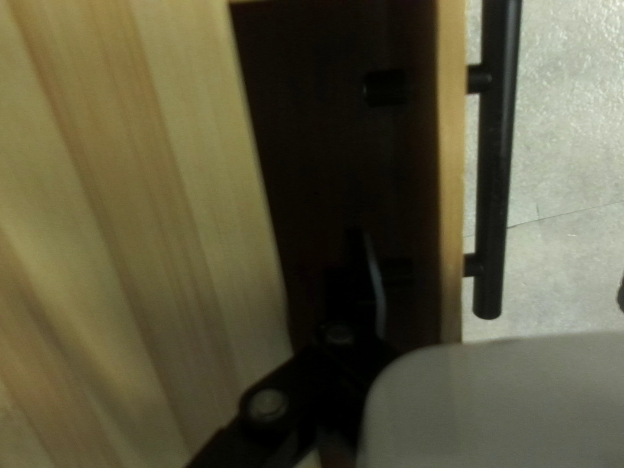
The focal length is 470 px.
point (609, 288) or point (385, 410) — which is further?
point (609, 288)

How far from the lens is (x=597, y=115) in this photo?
0.241 meters

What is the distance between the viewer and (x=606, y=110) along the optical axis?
0.240m

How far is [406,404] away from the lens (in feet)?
0.238

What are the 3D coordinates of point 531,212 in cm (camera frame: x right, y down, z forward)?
(12.9, -1.3, 27.0)

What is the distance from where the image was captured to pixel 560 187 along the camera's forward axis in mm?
262

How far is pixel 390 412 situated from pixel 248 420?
34mm

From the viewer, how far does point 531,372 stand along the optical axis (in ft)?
0.245

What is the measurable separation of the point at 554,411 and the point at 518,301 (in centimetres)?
25.3

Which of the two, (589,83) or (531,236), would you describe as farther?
(531,236)

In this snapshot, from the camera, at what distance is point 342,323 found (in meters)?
0.110

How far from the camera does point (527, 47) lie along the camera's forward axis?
0.229 m

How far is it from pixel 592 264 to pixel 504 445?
26.3 centimetres

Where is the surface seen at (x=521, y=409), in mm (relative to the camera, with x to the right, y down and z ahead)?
(32, 26, 69)

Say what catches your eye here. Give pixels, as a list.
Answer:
- drawer handle (495, 173)
- ajar pale-wood drawer (450, 173)

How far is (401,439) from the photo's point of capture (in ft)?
0.224

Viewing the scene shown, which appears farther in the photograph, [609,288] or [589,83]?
[609,288]

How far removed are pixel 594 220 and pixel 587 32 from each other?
0.106 m
